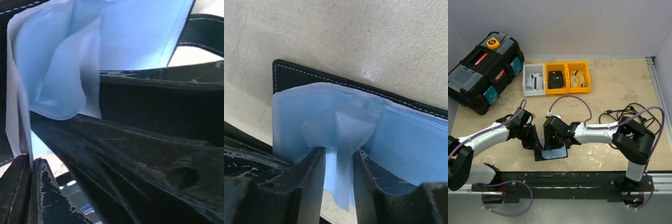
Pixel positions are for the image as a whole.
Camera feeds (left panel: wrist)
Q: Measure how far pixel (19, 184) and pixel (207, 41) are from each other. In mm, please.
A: Approx. 144mm.
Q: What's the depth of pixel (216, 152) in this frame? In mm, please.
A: Approx. 100mm.
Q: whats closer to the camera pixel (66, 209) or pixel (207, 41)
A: Pixel (66, 209).
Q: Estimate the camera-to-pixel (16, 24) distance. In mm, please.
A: Approx. 124mm.
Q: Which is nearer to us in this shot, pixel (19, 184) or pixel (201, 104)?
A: Pixel (19, 184).
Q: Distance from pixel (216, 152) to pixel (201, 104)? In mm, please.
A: Approx. 35mm.
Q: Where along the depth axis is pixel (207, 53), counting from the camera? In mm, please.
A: Approx. 255mm.
